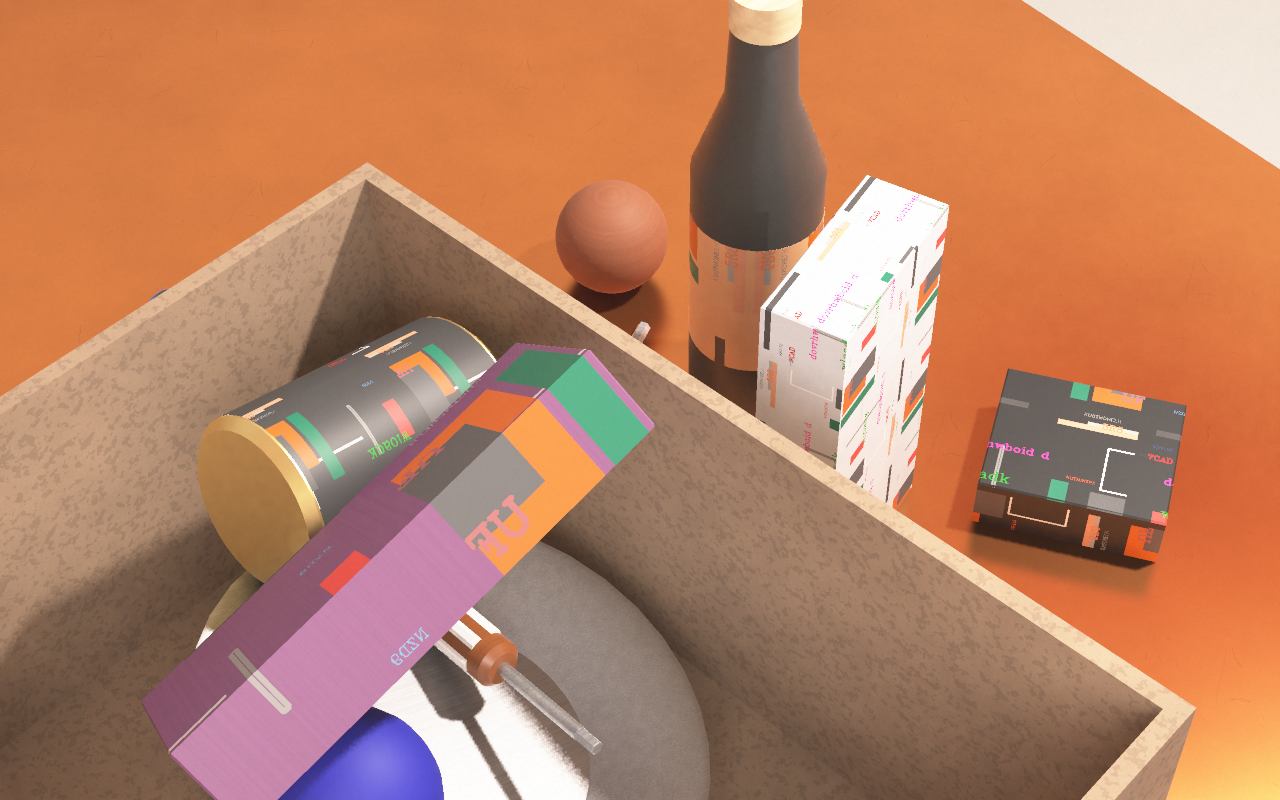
How far into the scene is the box seen at x=1080, y=464, counting from the camera, in mm? Reply in plain English. It's about 905 mm away.
Identify the one closer to the camera: the can seen at x=328, y=437 or the spot at x=349, y=667. Reply in plain English. Looks like the spot at x=349, y=667.
Which is farther out, the spot at x=1191, y=3 or the spot at x=801, y=411? Reply in plain English. My answer is the spot at x=1191, y=3.
Estimate, in the real 3D scene, the distance from the box seen at x=1080, y=464 to the spot at x=1216, y=115. (in mm) Reply in plain English. Estimated: 1368 mm.
Tell me how far into the scene the screwdriver seen at x=498, y=666 sits, measured from the camera. (in mm) Reply in plain English. Close to 773 mm.
Which has the larger depth value, the spot at x=598, y=355 or the spot at x=652, y=255? Reply in plain English. The spot at x=652, y=255 is deeper.
How far off is the spot at x=465, y=215 from whoever took this picture, in mm? Reply in plain English. Its depth is about 1066 mm.
